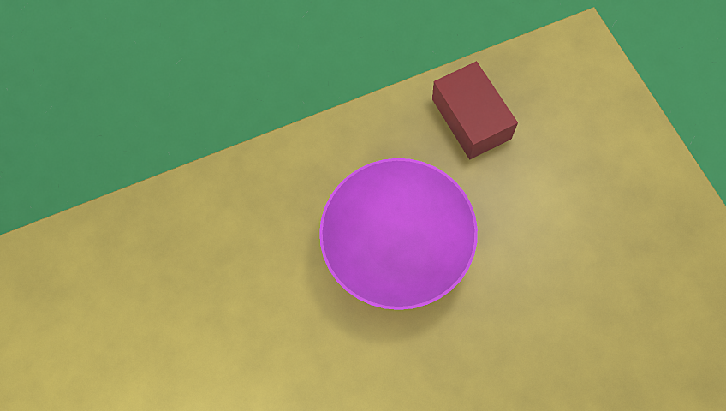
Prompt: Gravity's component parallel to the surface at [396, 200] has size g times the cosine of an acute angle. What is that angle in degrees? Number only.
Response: 56

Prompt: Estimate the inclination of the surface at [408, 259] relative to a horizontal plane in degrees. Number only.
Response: 0

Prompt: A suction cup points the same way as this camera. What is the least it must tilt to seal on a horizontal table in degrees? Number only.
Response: 20

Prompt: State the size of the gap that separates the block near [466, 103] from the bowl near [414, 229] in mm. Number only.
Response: 49

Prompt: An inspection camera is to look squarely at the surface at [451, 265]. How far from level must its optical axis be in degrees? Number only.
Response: 39

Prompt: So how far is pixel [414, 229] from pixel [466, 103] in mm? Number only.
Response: 154

